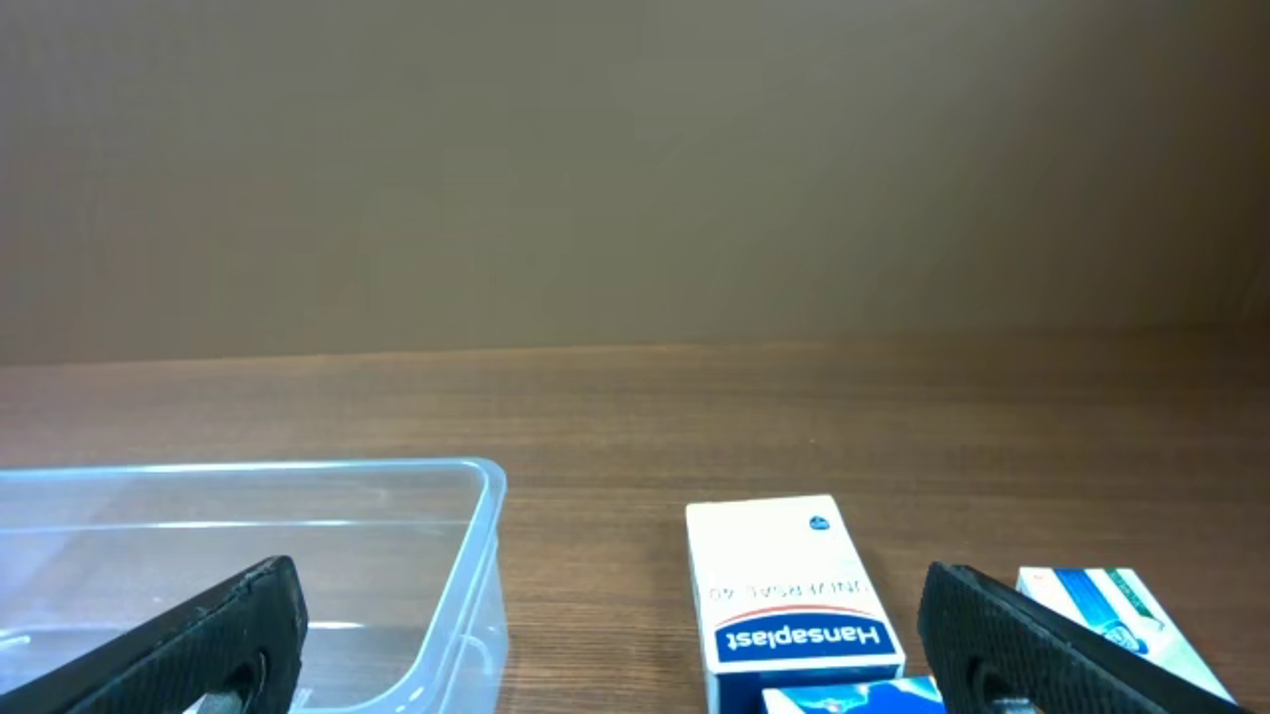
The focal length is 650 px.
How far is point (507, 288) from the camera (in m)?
0.62
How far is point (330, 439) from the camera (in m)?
0.51
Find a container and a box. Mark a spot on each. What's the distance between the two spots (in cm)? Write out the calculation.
Container: at (126, 536), depth ~ 31.8 cm
Box: at (790, 617), depth ~ 27.9 cm
Difference in the image plane ~ 32.2 cm
Depth difference = 31.8 - 27.9 = 3.9 cm
Distance = sqrt(difference in the image plane**2 + depth difference**2) = sqrt(32.2**2 + 3.9**2) = 32.4 cm
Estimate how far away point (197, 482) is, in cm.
30.0
